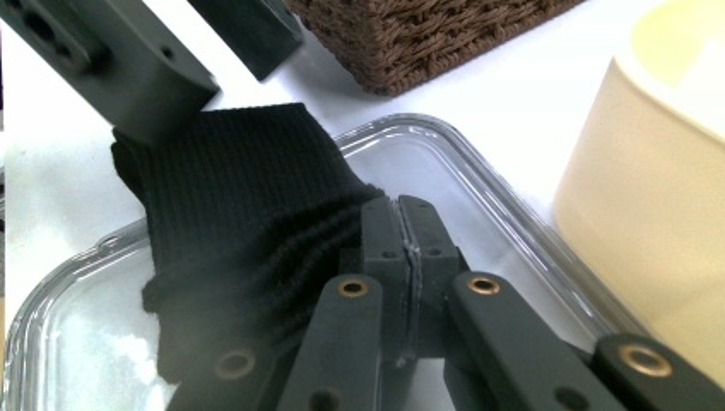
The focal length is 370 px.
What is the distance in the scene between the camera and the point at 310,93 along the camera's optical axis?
205mm

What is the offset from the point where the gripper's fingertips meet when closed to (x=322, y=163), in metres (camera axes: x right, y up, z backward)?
(-0.023, 0.021, -0.022)

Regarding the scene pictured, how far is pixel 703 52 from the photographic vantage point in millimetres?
124

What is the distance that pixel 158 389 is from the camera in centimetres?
13.0

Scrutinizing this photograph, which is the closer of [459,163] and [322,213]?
[322,213]

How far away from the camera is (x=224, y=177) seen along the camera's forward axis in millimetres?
130

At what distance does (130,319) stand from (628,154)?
0.582ft

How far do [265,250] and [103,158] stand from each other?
0.149 meters

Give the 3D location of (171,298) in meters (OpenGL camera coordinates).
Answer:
(-0.053, -0.026, -0.102)

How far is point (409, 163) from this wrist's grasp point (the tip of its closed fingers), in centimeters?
6.4

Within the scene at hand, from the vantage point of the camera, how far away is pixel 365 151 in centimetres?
17.6

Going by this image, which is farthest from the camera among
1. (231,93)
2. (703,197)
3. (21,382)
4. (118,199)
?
(231,93)

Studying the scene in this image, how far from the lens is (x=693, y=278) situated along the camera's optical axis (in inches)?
3.67

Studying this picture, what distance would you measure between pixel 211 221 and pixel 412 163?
92 millimetres

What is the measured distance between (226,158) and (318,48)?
120 mm

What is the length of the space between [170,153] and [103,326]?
74mm

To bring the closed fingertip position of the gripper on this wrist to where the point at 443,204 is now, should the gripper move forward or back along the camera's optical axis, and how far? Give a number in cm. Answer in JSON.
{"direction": "forward", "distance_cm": 4.4}

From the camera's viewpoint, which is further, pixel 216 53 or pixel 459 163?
pixel 216 53

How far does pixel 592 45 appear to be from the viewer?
0.198 metres

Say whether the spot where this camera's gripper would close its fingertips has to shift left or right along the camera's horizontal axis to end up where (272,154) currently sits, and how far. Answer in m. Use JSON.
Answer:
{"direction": "left", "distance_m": 0.042}

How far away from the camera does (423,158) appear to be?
0.170 m

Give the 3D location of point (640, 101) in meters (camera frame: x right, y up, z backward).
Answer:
(0.062, 0.023, -0.083)

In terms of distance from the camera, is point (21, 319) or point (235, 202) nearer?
point (235, 202)

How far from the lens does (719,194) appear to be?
0.077 meters

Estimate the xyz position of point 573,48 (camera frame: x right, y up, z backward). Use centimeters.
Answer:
(11.4, 8.4, -19.8)

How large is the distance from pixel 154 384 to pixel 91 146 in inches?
5.63

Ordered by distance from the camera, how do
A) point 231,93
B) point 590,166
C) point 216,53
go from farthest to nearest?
point 216,53, point 231,93, point 590,166
